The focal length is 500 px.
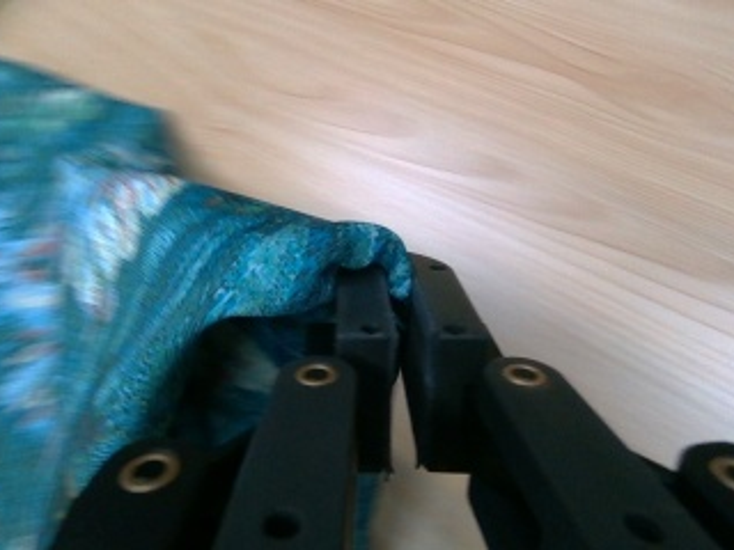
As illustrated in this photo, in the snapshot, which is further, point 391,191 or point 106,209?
point 391,191

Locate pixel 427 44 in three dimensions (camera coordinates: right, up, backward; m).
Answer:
(0.028, 0.108, -0.234)

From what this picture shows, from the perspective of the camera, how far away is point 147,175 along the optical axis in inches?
7.00

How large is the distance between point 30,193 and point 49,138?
3.2 centimetres

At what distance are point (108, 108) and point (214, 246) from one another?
0.183 m

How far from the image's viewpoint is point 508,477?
0.066m

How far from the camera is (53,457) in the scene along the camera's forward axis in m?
0.181

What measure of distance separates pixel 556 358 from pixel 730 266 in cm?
6.5

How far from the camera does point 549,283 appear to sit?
0.595ft

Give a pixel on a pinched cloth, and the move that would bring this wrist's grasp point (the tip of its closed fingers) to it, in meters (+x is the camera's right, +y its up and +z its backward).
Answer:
[202, 262], offset (-0.042, 0.009, -0.004)

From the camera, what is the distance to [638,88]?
0.665 feet

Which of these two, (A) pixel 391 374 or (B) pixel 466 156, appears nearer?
(A) pixel 391 374

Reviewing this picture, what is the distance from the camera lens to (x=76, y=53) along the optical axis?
0.950 feet

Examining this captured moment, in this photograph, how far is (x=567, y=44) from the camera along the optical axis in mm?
218

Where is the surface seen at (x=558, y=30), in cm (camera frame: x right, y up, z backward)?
(8.3, 10.7, -22.1)

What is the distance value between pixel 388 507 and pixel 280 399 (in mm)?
114

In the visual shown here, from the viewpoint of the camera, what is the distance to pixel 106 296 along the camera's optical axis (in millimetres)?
180

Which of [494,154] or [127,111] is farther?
[127,111]
